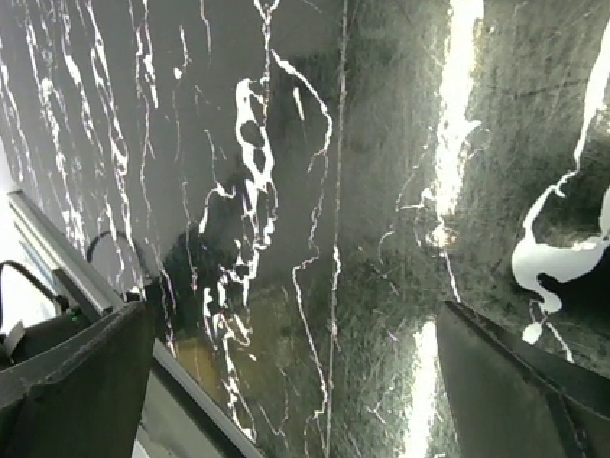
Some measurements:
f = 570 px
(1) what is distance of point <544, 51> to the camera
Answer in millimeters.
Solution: 123 mm.
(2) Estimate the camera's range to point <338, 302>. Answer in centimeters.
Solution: 21.1 cm.
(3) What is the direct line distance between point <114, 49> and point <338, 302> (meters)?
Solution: 0.201 m.
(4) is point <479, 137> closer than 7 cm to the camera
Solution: No.
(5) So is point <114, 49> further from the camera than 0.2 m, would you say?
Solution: Yes.
